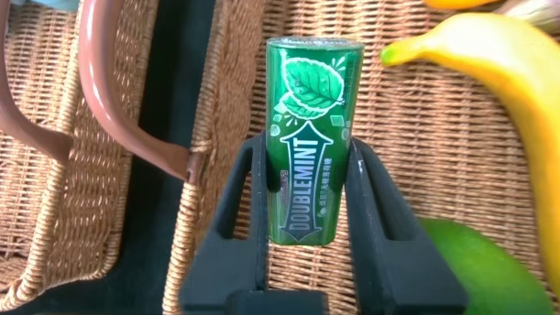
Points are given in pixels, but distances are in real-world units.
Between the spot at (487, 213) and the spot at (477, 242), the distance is 2.4 inches.
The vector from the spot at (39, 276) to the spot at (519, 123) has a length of 11.6 inches.
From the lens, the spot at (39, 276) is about 6.7 inches away.
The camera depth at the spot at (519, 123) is 6.8 inches.
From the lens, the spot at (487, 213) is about 7.2 inches away.
